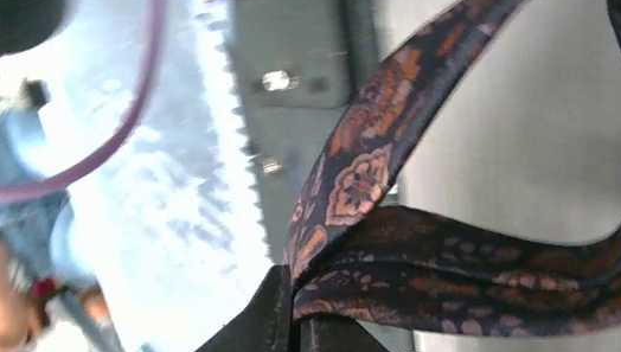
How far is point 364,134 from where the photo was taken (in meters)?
0.106

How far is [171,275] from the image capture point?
1.490 ft

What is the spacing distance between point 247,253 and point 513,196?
0.637 feet

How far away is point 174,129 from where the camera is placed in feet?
1.145

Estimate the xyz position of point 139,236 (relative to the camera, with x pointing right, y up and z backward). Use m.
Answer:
(-0.164, -0.058, -0.486)

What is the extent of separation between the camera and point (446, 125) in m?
0.178

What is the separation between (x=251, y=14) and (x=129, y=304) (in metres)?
0.467

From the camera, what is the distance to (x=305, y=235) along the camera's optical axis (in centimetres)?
11.2

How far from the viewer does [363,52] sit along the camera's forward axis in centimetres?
19.4

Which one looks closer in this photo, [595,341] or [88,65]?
[595,341]

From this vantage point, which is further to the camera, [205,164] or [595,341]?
[205,164]

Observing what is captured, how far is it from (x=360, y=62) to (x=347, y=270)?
4.15 inches

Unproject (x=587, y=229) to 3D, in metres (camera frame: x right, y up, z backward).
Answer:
(0.081, -0.016, -0.149)

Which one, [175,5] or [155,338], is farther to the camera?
[155,338]

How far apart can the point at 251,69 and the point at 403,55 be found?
15.0 cm

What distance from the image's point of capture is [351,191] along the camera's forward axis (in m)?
0.105

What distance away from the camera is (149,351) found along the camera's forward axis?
600 millimetres

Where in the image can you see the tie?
[520,287]
